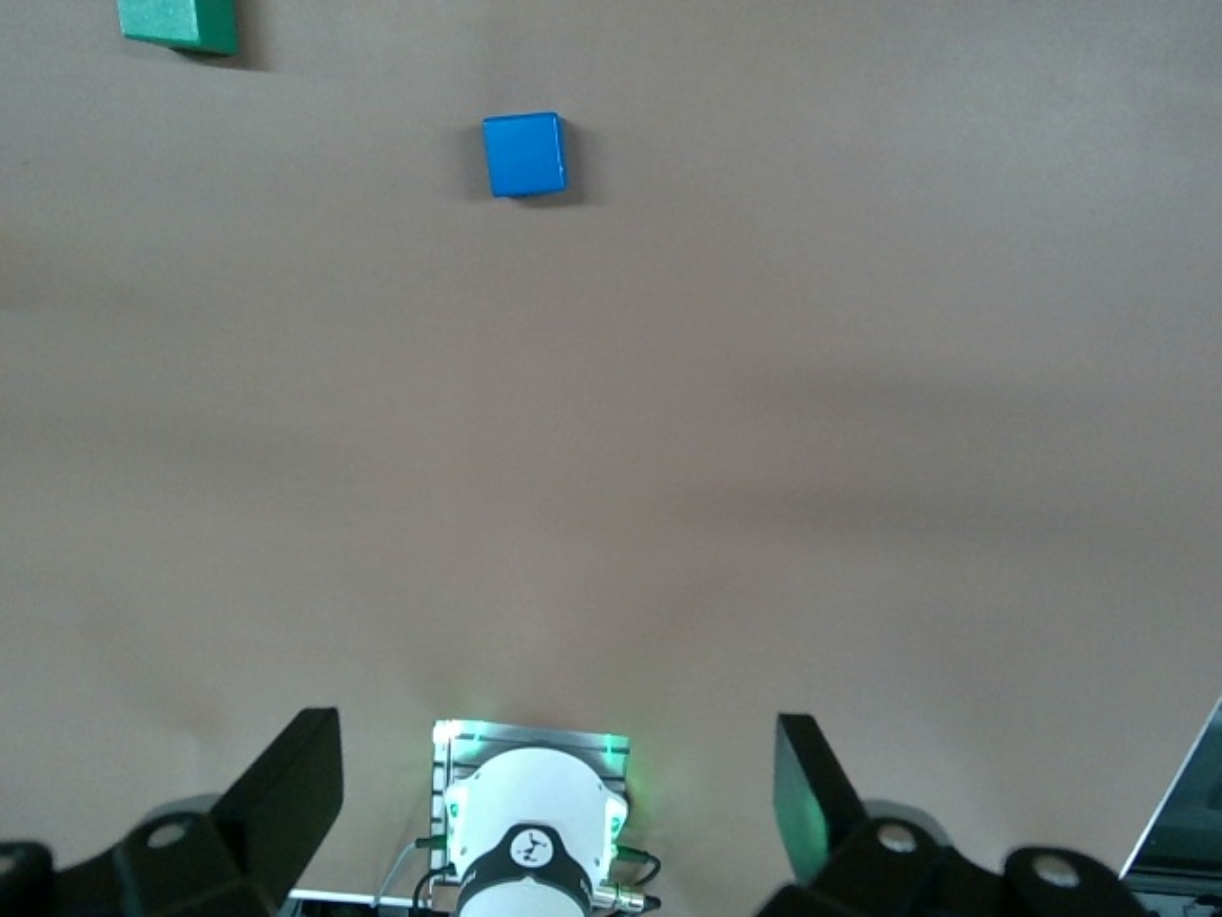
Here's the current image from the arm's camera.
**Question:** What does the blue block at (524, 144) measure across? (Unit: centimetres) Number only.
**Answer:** 5.1

